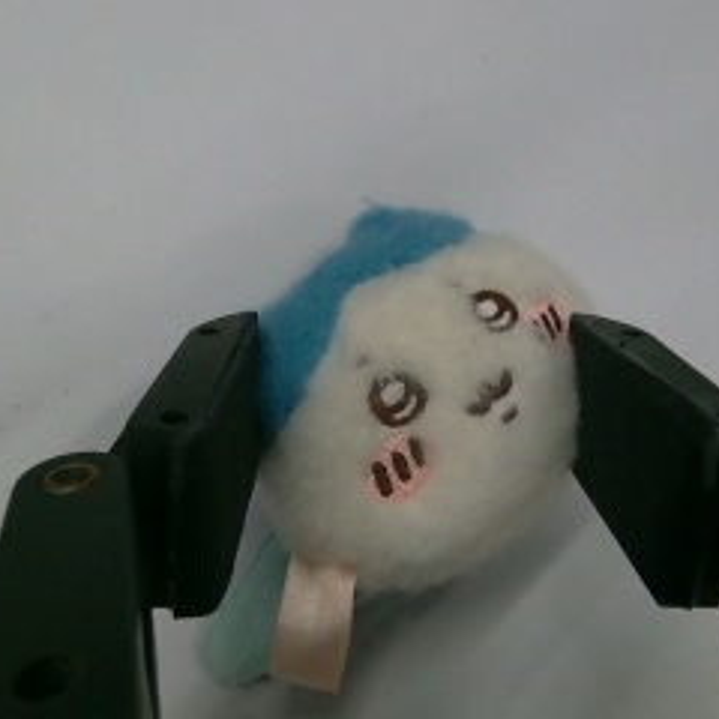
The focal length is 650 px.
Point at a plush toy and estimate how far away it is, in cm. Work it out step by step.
Location: (417, 402)
Edges: (264, 436), (559, 490)
Apparent size = sqrt((559 - 264)^2 + (490 - 436)^2) = 300 px
Actual size ≈ 4.2 cm
Depth = focal length * actual size / apparent size = 650 * 4.2 / 300 = 9.1 cm
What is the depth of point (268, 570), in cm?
9.7
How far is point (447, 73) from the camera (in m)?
0.159
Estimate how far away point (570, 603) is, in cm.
11.4
